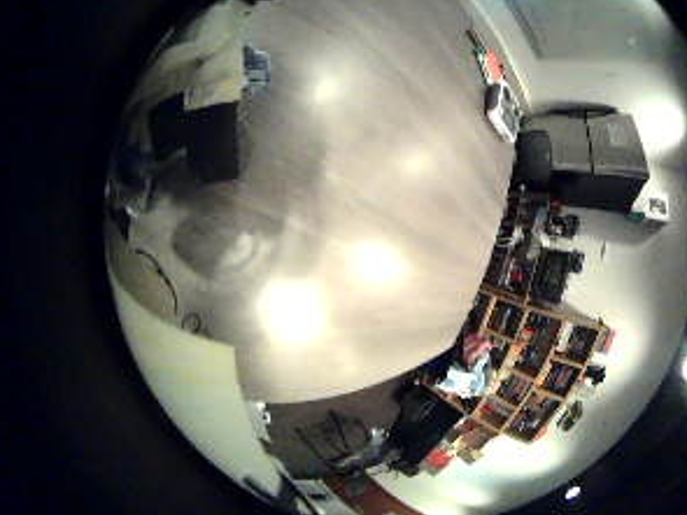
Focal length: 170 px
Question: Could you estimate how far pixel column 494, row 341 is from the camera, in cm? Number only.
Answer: 131.7

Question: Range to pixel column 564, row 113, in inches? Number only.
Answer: 12.0

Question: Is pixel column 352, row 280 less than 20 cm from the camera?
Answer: no

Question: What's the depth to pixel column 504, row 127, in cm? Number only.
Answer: 23.8

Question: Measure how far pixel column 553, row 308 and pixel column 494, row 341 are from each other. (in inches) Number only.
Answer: 27.9

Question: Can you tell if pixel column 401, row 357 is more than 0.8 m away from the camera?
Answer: no

